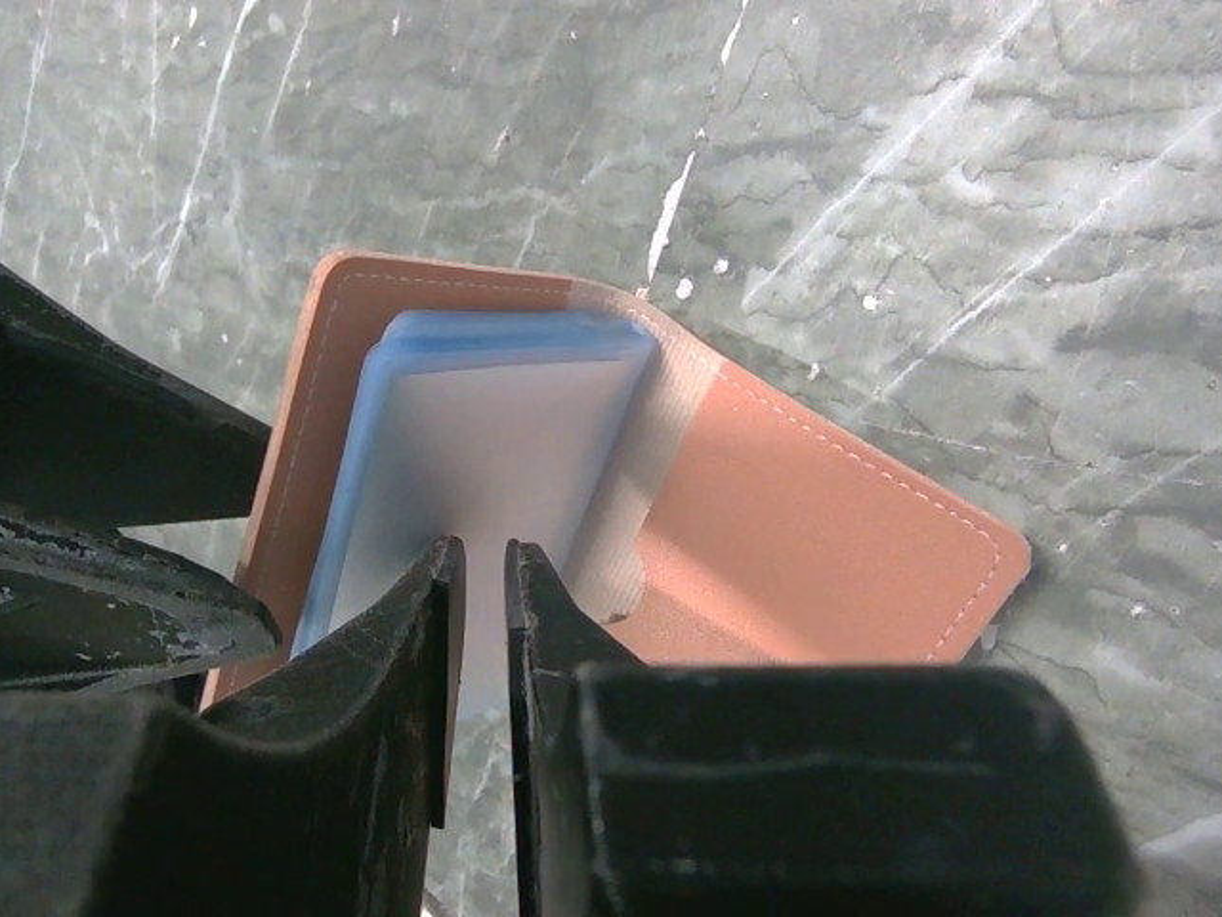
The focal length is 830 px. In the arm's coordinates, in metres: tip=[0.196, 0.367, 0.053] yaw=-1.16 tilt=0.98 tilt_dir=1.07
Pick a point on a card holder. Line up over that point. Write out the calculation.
Card holder: pixel (768, 549)
Where the gripper would land: (607, 523)
Error right in the picture ≈ 0.038 m
Error up in the picture ≈ 0.001 m
Picture right, in the arm's axes = (cos(yaw), sin(yaw)) = (cos(-1.16), sin(-1.16)) = (0.399, -0.917)
Picture up, in the arm's axes = (-sin(yaw), cos(yaw)) = (0.917, 0.399)
Move = error right * picture right + error up * picture up = 0.038 * (0.399, -0.917) + 0.001 * (0.917, 0.399) = (0.016, -0.034) m
Goal = tip + move = (0.196, 0.367) + (0.016, -0.034) = (0.212, 0.333) m
Distance to move = sqrt(0.016^2 + (-0.034)^2) = 0.038 m
Already lined up (within 0.02 m)? 0.038 >= 0.02, so no
